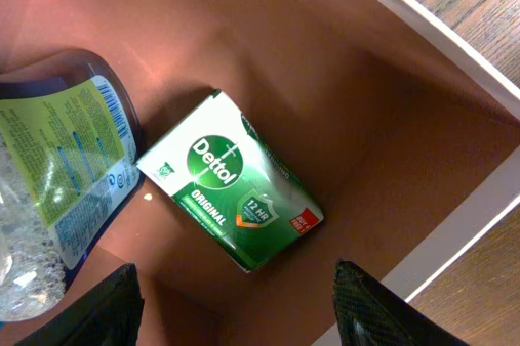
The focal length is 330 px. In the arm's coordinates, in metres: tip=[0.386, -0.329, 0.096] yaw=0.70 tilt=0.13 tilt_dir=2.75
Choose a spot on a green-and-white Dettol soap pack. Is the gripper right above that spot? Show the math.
Green-and-white Dettol soap pack: at (211, 163)
Spot straight below the gripper: (249, 180)
Gap right in the image ≈ -0.018 m
Gap up in the image ≈ 0.008 m
Image right, in the arm's axes = (cos(yaw), sin(yaw)) = (cos(0.70), sin(0.70)) = (0.765, 0.644)
Image up, in the arm's axes = (-sin(yaw), cos(yaw)) = (-0.644, 0.765)
Move = gap right × image right + gap up × image up = -0.018 × (0.765, 0.644) + 0.008 × (-0.644, 0.765) = (-0.019, -0.005) m
New position = tip + move = (0.386, -0.329) + (-0.019, -0.005) = (0.367, -0.334) m
Length of the move = √((-0.019)² + (-0.005)²) = 0.01965 m
Lined up (within 0.02 m)? 0.01965 < 0.02, so yes
